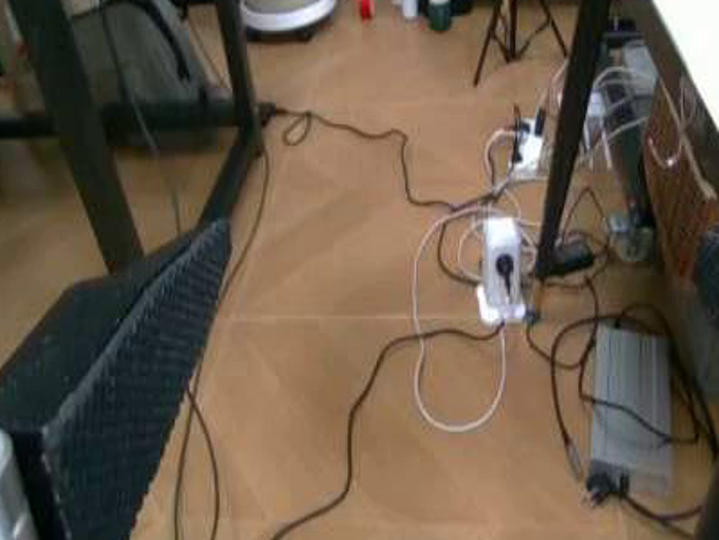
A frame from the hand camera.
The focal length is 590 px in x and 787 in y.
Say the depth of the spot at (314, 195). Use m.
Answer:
The estimated depth of the spot at (314, 195) from the camera is 1.623 m.
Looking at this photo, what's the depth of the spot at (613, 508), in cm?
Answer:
Along the camera's viewing axis, the spot at (613, 508) is 95.4 cm out.
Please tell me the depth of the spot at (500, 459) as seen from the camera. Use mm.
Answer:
Along the camera's viewing axis, the spot at (500, 459) is 1041 mm out.
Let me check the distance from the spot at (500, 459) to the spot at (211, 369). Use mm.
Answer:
The distance from the spot at (500, 459) to the spot at (211, 369) is 617 mm.
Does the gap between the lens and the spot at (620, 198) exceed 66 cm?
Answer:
yes
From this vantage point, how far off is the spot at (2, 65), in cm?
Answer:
The range from the camera to the spot at (2, 65) is 225.1 cm.
